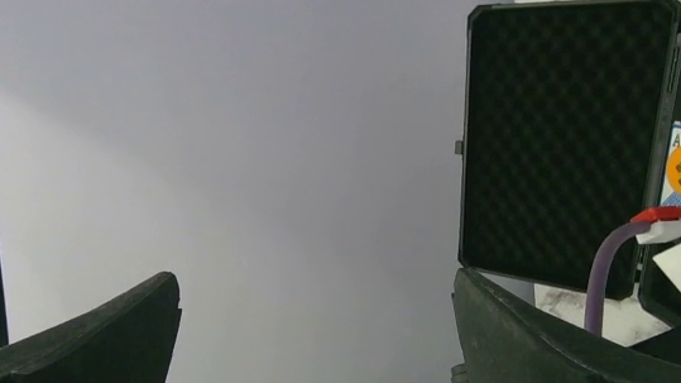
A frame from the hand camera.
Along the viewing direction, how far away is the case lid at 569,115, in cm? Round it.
About 57 cm from the camera.
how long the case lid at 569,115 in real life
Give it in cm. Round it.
Probably 33 cm.
